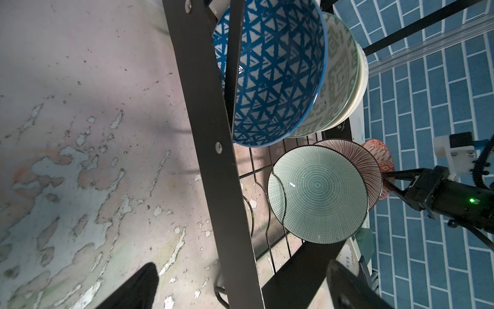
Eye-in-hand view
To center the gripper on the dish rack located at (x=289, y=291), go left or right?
Right

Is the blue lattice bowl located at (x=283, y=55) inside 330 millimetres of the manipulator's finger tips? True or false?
True

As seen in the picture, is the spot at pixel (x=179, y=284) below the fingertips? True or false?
True

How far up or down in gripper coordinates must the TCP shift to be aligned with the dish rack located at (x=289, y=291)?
Down: 109 millimetres

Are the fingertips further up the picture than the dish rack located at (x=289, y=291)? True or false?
True

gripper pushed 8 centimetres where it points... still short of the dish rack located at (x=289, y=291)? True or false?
False

